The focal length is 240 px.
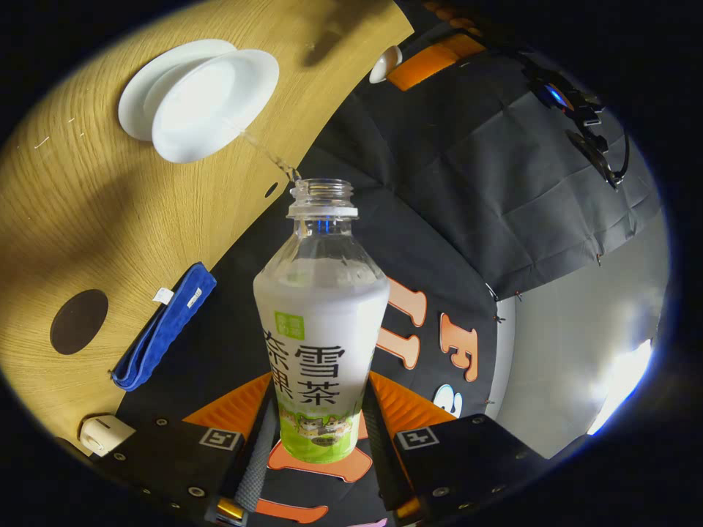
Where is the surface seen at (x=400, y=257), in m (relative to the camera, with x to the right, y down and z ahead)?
(0.185, -0.027, 0.879)

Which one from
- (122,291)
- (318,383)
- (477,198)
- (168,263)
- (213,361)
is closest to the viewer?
(318,383)

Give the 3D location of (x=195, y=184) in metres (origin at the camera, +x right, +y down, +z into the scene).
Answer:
(-0.186, -0.113, 0.228)

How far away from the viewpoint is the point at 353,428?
0.11 metres

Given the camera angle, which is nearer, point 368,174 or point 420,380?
point 420,380

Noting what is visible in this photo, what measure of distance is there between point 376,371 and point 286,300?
65.9 centimetres

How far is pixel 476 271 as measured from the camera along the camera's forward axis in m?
1.31

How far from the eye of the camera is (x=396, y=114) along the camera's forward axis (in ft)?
2.35

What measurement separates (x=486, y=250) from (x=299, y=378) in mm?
1305

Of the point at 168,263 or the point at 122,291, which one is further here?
the point at 168,263

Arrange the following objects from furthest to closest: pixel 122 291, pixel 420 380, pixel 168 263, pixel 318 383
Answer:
pixel 420 380, pixel 168 263, pixel 122 291, pixel 318 383

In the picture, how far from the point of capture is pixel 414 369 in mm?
722

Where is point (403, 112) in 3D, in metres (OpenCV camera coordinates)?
(0.225, -0.653, 0.713)

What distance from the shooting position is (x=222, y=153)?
23.2 cm

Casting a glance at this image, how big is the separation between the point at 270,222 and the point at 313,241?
0.65 m

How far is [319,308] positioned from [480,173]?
1.04 m

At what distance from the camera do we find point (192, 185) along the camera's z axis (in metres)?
0.22

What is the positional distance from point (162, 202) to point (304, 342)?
237 millimetres

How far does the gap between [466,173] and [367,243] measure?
21.54 inches

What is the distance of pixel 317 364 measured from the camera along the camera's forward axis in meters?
0.08

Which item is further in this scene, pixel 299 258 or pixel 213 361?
pixel 213 361

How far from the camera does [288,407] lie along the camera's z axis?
0.313ft

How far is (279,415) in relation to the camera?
10.5cm
